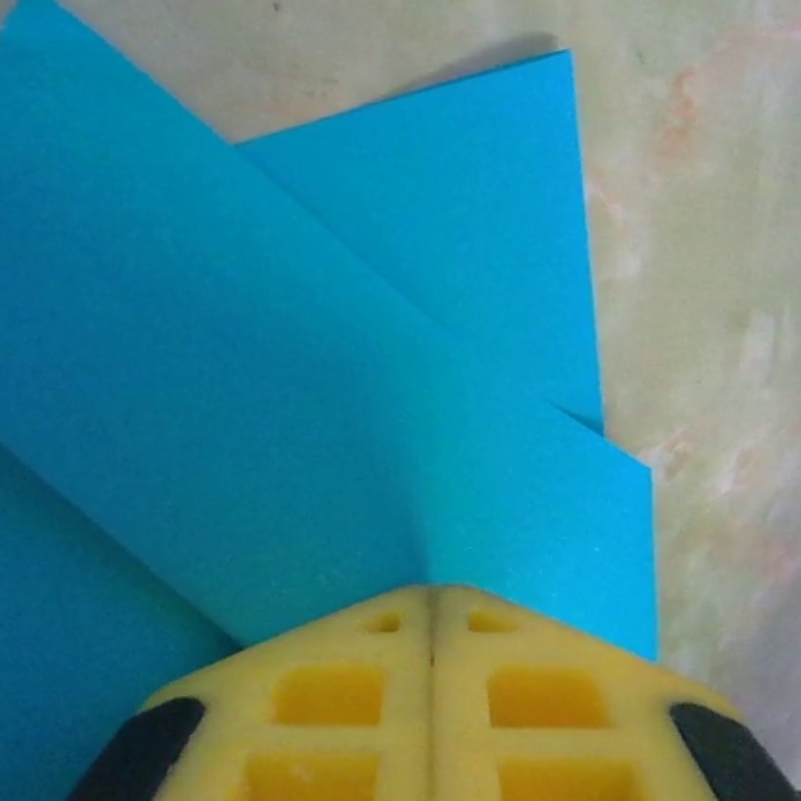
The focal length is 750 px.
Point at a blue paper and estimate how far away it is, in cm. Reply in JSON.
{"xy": [450, 183], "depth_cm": 8.1}
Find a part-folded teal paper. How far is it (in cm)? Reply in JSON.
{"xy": [74, 260], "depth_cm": 5.8}
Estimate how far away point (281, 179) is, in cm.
6.9
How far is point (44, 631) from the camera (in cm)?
6.4
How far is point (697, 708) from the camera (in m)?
0.063
